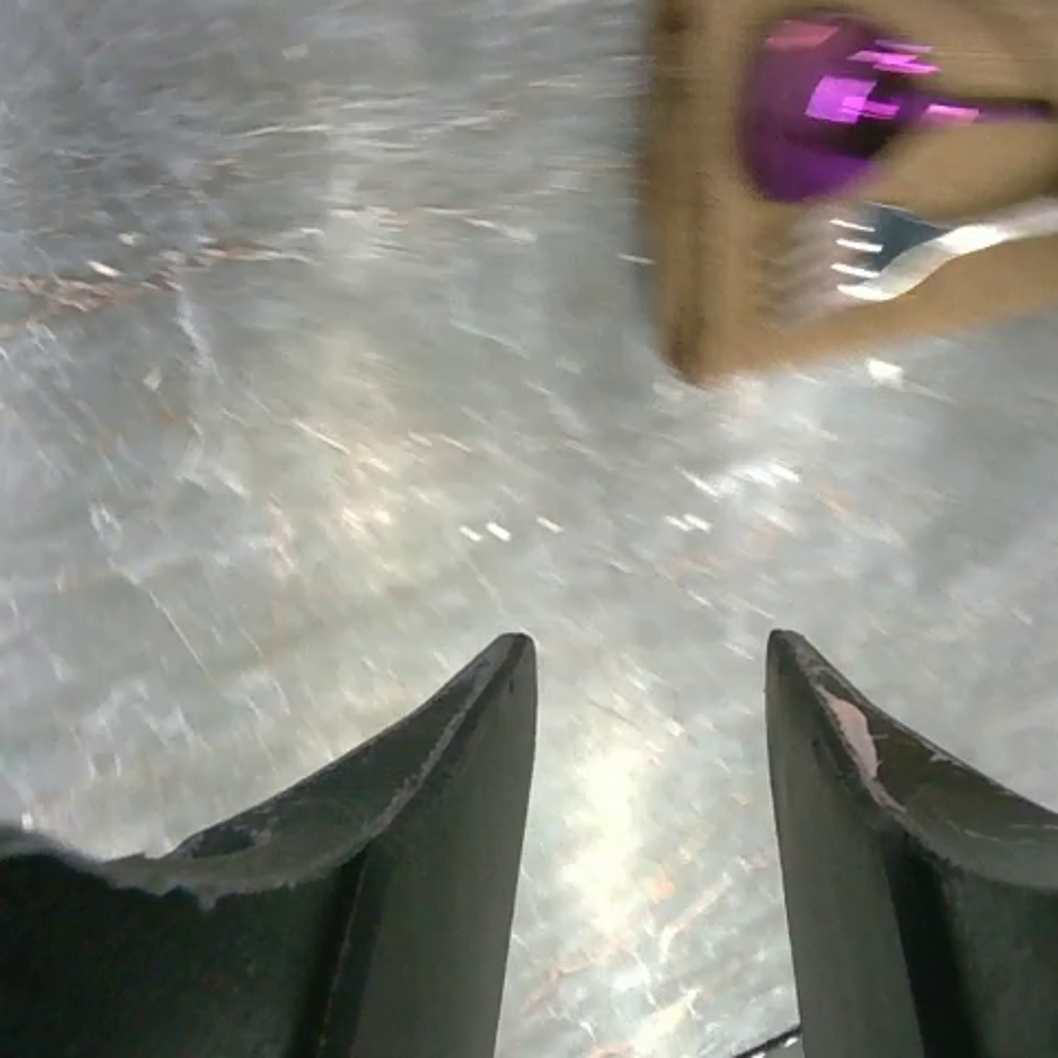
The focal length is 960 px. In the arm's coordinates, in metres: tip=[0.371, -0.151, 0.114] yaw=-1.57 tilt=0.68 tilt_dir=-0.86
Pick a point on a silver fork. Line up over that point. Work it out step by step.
Silver fork: at (867, 254)
Going straight down, the gripper lands at: (440, 462)
Gap right in the picture ≈ 0.104 m
Gap up in the picture ≈ 0.040 m
Picture right, in the arm's axes = (cos(yaw), sin(yaw)) = (cos(-1.57), sin(-1.57)) = (0.001, -1.000)
Picture up, in the arm's axes = (-sin(yaw), cos(yaw)) = (1.000, 0.001)
Move = gap right × picture right + gap up × picture up = 0.104 × (0.001, -1.000) + 0.040 × (1.000, 0.001) = (0.040, -0.104) m
Goal = tip + move = (0.371, -0.151) + (0.040, -0.104) = (0.411, -0.255) m
Distance to move = √(0.040² + (-0.104)²) = 0.111 m
Lined up to begin with (within 0.02 m)? 0.111 ≥ 0.02, so no
